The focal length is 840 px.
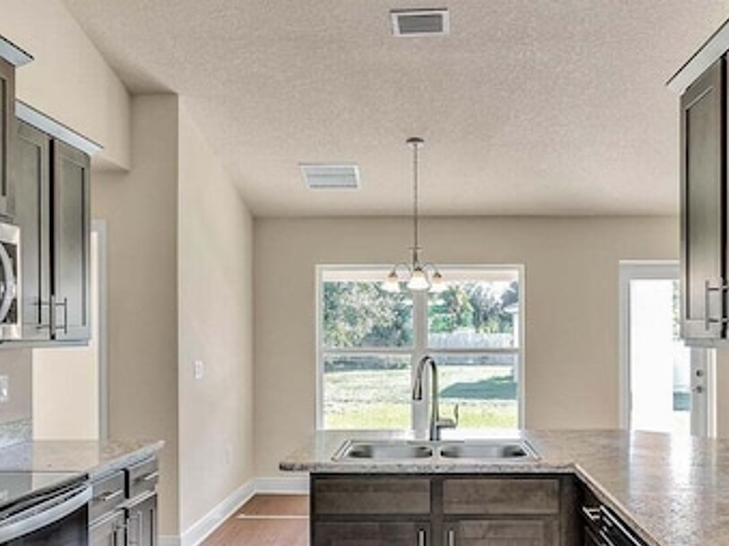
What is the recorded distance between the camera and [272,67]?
16.3 feet

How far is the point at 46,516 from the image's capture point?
265cm

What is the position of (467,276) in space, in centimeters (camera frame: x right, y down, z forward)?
(91, 3, 732)

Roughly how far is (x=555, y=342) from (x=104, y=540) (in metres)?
4.74

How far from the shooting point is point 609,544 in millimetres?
2440

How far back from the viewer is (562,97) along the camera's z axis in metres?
5.06

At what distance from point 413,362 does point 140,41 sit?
3.67 meters

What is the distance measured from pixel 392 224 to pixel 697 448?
14.2 ft

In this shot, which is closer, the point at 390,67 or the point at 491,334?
the point at 390,67

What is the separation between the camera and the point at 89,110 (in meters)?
4.82

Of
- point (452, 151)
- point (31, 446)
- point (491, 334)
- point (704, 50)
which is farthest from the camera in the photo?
point (491, 334)

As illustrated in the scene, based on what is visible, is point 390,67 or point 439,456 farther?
point 390,67

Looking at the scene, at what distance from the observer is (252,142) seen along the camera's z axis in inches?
234

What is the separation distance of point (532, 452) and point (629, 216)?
4.27 m

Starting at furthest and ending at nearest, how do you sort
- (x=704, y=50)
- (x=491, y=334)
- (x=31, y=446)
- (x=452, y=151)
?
1. (x=491, y=334)
2. (x=452, y=151)
3. (x=31, y=446)
4. (x=704, y=50)

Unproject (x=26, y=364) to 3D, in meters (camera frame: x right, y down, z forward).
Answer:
(-1.58, 0.44, 4.04)

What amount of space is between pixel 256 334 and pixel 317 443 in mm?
3733

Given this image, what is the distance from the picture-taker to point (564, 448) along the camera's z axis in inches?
136

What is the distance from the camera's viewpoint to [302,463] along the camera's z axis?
124 inches

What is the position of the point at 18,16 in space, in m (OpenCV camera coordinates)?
(-1.63, -1.21, 4.21)

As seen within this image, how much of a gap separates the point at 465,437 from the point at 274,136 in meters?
2.83

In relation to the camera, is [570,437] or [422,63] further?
[422,63]

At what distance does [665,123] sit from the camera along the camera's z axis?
17.5 feet
